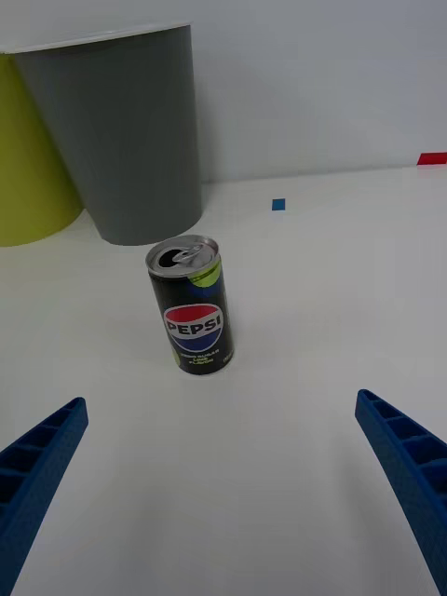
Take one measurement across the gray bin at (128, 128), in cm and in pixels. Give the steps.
Real span ≈ 22.2 cm
Edge pixels: (102, 41), (134, 244)
Span in pixels = √((134 − 102)² + (244 − 41)²) = 206 px
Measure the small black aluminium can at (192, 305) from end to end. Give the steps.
Real span ≈ 11.1 cm
Edge pixels: (178, 236), (207, 373)
Span in pixels = √((207 − 178)² + (373 − 236)²) = 140 px
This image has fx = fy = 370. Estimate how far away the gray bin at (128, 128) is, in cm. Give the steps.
Depth = focal length × real span ÷ span in pixels = 370 × 22.2 ÷ 206 = 39.9 cm
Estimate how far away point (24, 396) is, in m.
0.304
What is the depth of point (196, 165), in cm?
48.3
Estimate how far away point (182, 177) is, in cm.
45.7
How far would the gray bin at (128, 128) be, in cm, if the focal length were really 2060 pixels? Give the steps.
Depth = focal length × real span ÷ span in pixels = 2060 × 22.2 ÷ 206 = 222.0 cm
